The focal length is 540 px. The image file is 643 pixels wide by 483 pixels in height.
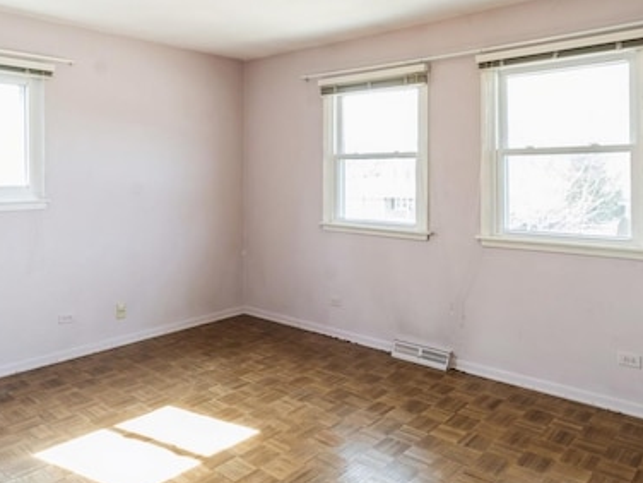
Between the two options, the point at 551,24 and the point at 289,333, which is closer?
the point at 551,24

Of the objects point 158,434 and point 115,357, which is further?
point 115,357

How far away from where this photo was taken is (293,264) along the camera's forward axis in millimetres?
5164

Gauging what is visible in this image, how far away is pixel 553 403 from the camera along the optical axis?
3.39 meters

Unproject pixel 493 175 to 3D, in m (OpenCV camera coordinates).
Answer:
(1.21, -0.46, 3.70)

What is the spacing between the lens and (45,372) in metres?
4.06

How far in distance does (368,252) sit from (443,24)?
6.22ft

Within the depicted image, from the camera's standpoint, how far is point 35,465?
275cm

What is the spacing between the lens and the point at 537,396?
138 inches

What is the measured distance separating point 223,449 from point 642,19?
3.33m

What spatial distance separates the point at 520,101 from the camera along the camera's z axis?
358 centimetres

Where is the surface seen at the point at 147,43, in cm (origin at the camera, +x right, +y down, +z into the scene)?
(-149, -171, 462)

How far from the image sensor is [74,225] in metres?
4.32

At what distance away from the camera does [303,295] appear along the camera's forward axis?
5103mm

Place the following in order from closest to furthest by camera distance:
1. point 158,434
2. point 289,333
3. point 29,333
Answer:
point 158,434
point 29,333
point 289,333

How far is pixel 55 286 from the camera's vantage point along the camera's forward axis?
4.26 metres

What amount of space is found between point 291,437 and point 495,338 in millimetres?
1638

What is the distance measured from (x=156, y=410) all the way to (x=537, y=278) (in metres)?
2.57

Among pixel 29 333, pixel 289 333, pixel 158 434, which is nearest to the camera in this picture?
pixel 158 434

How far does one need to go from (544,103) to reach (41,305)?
3921 millimetres

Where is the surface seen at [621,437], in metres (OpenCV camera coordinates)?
(1.64, 1.06, 2.91)

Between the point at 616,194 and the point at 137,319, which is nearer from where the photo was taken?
the point at 616,194

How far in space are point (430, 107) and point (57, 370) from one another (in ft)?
11.1
